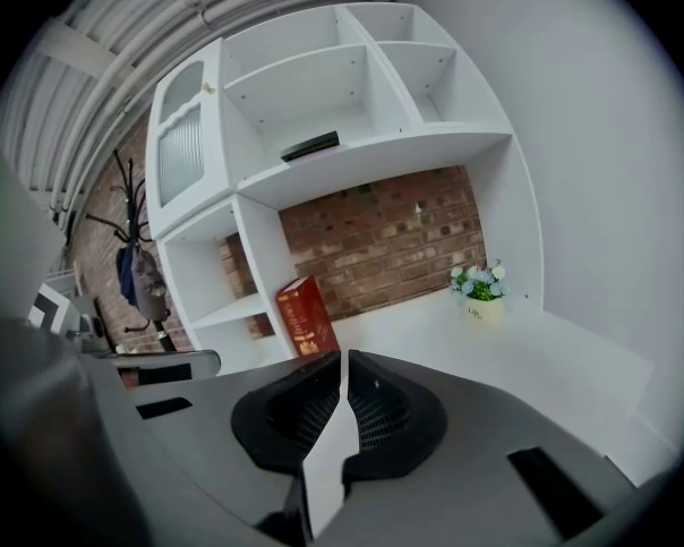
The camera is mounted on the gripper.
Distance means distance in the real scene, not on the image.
Euclidean distance point (403,130) to point (281,240): 42.5 centimeters
Euclidean point (374,220)–point (261,259): 41.5 centimeters
point (256,352) distance to camera: 59.6 centimeters
sensor-to-point (203,357) distance: 12.5 centimeters
front-most of point (261,259), point (281,240): point (261,259)
point (480,216) z-depth: 50.2 centimeters
